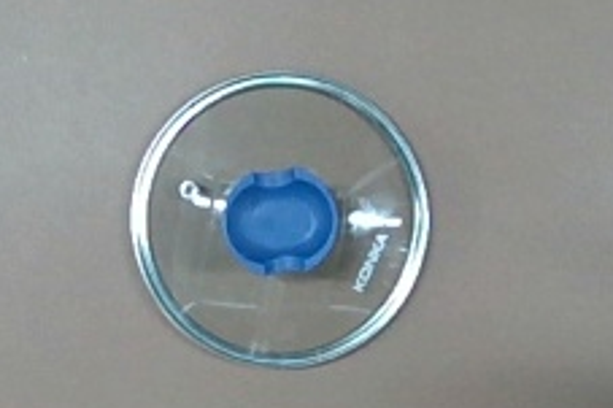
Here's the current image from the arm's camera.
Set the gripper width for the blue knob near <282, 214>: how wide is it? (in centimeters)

6.1

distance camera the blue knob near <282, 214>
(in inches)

22.2

